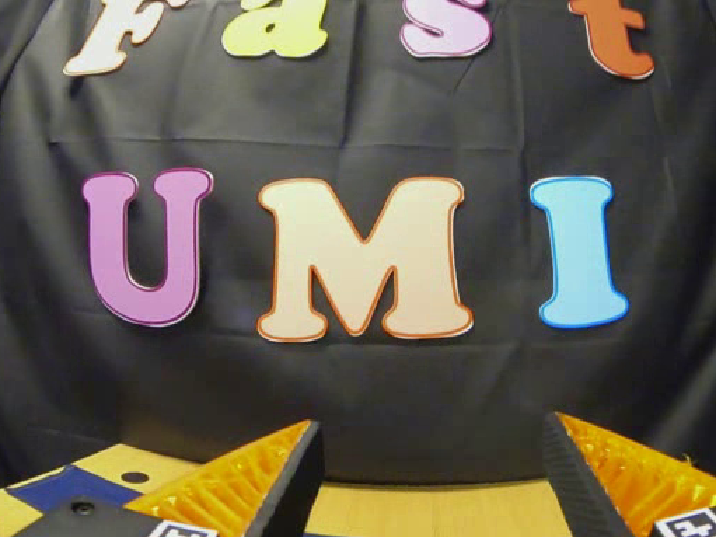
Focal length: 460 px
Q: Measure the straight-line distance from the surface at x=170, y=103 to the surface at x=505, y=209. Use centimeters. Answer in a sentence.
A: Measured point to point, the surface at x=170, y=103 and the surface at x=505, y=209 are 70.8 cm apart.
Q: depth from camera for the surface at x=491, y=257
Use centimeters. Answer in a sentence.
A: From where the picture was taken, the surface at x=491, y=257 is about 74.4 cm away.
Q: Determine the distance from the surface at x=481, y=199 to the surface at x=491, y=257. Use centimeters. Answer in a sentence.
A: Taking depth into account, the surface at x=481, y=199 and the surface at x=491, y=257 are 11.8 cm apart.
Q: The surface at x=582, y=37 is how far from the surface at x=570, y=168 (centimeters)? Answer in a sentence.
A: Between the surface at x=570, y=168 and the surface at x=582, y=37, the distance is 39.2 cm.
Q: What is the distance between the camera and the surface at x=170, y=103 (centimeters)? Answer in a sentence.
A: Seen from the camera, the surface at x=170, y=103 lies at a depth of 79.8 cm.
